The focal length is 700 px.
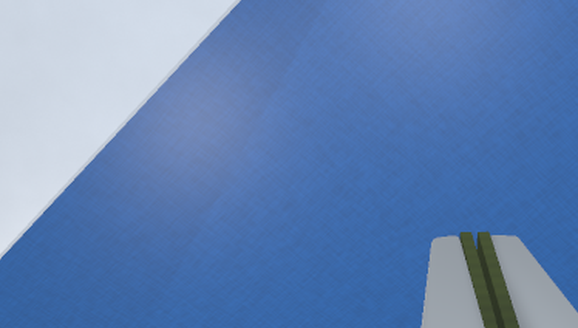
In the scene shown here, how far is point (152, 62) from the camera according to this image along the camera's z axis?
36.9 cm

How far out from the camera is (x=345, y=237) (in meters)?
1.476

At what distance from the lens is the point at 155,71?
371mm

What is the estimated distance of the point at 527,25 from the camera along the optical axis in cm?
123.7

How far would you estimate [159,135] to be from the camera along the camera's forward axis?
4.594ft

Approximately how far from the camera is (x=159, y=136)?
1.402 meters
